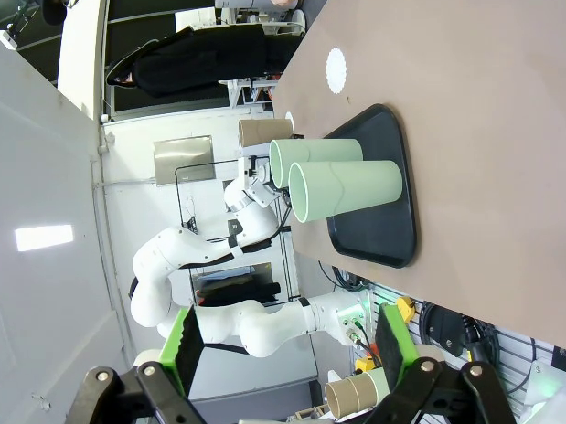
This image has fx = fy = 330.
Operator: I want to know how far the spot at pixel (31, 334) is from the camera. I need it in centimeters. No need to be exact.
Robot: Somewhere near 184 centimeters.
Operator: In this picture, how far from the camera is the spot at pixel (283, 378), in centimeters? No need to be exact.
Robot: 451 centimeters.
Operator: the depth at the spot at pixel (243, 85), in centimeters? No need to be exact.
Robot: I'd estimate 338 centimeters.
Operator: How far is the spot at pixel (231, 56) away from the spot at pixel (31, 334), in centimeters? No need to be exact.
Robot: Somewhere around 252 centimeters.
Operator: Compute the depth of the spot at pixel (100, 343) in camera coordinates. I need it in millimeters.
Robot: Close to 3074 millimeters.
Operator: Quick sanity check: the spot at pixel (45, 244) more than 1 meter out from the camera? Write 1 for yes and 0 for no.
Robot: 1
